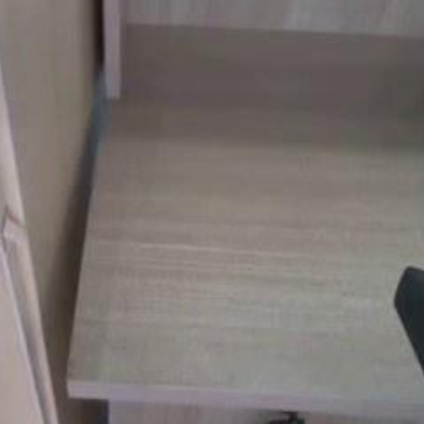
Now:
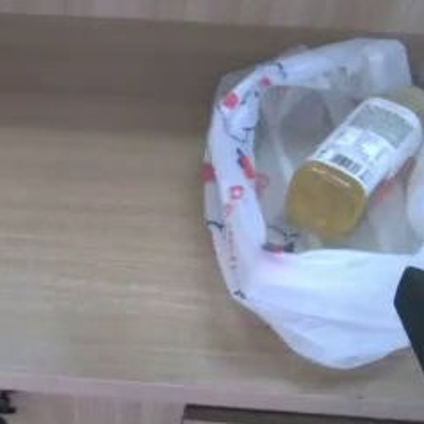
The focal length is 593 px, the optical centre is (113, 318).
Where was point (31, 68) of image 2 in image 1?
[238, 82]
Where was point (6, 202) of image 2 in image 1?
[262, 220]
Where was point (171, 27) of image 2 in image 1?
[364, 40]
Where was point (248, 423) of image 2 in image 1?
out of view
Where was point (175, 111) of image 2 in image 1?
[397, 126]
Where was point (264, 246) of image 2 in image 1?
out of view
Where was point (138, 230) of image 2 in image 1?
[402, 248]
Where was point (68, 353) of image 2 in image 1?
[377, 376]
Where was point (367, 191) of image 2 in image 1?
out of view
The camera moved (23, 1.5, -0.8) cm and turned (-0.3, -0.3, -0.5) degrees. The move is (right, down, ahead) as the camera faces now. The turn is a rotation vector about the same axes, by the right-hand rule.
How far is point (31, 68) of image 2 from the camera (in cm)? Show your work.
Same point in image 1: (238, 82)
Lens distortion: small
Without the rotation = (238, 82) rotated by (0.3, 0.3, 0.5) degrees = (244, 79)
Parallax in x = 244 - 31 = 213 px
Pixels from centre = 244 - 113 = 131 px
Depth = (focal length · move right - pixels from centre · move ahead) / parallax = (593 · 23 - 131 · (-0.8)) / 213 = (13639 - (-104.8)) / 213 = 13743.8 / 213 = 64.5 cm
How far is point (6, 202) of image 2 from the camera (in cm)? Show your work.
Same point in image 1: (262, 220)
Lens distortion: small
Without the rotation = (262, 220) rotated by (0.3, 0.3, 0.5) degrees = (266, 218)
Parallax in x = 266 - 6 = 260 px
Pixels from centre = 266 - 113 = 153 px
Depth = (focal length · move right - pixels from centre · move ahead) / parallax = (593 · 23 - 153 · (-0.8)) / 260 = (13639 - (-122.4)) / 260 = 13761.4 / 260 = 52.9 cm
